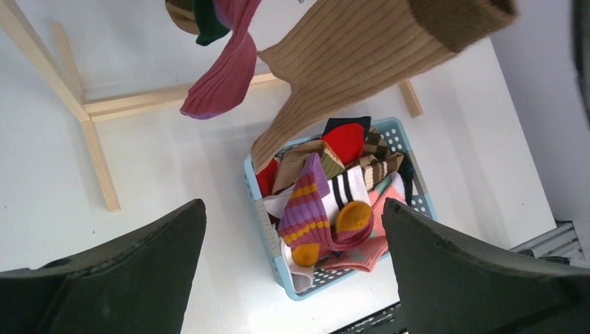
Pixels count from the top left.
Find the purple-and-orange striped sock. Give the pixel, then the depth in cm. [306, 209], 38 centimeters
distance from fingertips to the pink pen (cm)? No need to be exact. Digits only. Pink pen not found
